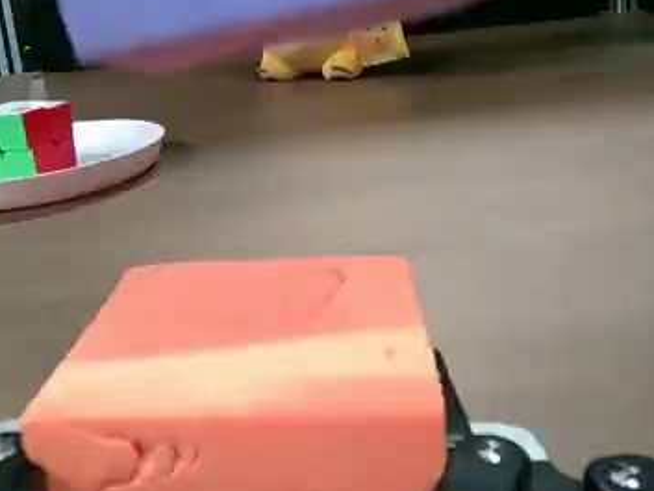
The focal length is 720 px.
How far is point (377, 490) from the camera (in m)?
0.10
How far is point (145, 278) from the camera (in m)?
0.14
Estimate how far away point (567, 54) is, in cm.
87.5
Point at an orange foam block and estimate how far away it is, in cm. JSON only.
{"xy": [239, 423], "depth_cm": 9.9}
